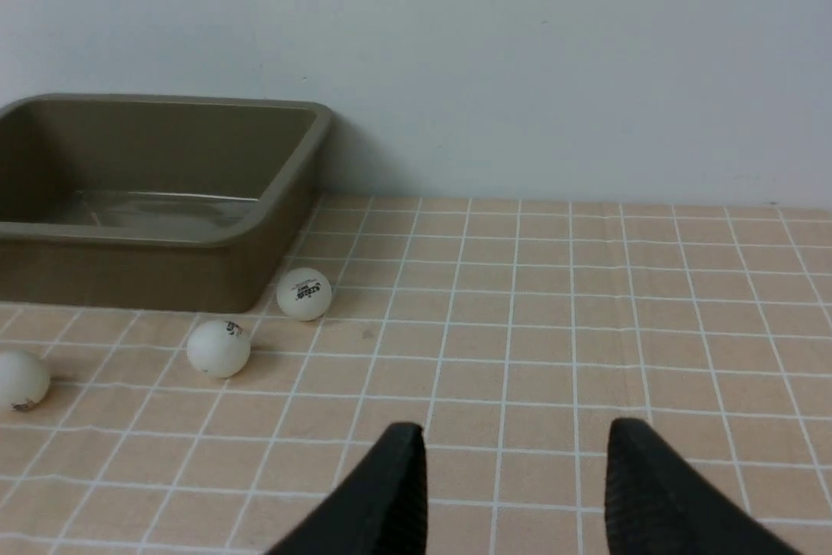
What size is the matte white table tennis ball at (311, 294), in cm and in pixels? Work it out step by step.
Physical size: about 3.9 cm
Edge pixels: (276, 294), (331, 294)
Size in the image = 331 - 276 = 55 px
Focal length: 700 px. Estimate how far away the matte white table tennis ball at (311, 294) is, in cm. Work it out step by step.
Distance = focal length * physical size / size in the image = 700 * 3.9 / 55 = 49.6 cm
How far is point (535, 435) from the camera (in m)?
0.443
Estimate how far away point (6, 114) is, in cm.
61.9
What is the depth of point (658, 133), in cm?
62.2
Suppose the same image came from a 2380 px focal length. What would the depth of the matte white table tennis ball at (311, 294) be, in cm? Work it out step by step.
Distance = focal length * physical size / size in the image = 2380 * 3.9 / 55 = 168.8 cm
